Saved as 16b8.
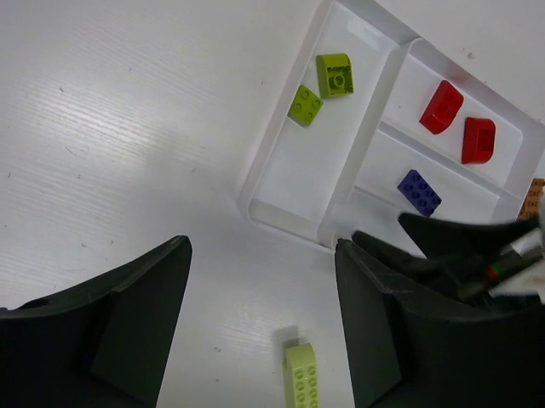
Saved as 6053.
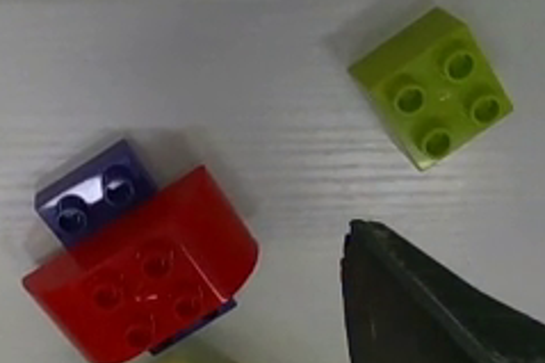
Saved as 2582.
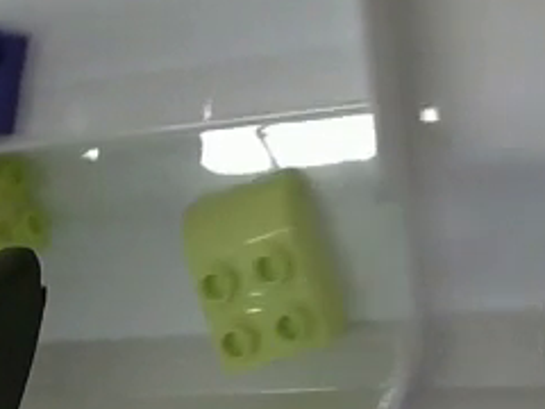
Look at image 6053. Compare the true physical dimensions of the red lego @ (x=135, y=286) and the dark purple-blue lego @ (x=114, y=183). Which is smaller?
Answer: dark purple-blue lego
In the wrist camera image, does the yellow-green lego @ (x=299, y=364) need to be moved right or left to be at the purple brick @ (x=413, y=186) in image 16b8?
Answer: right
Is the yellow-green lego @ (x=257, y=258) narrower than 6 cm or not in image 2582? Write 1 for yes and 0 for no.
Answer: 1
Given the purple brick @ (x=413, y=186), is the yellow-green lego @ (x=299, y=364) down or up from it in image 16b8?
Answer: down
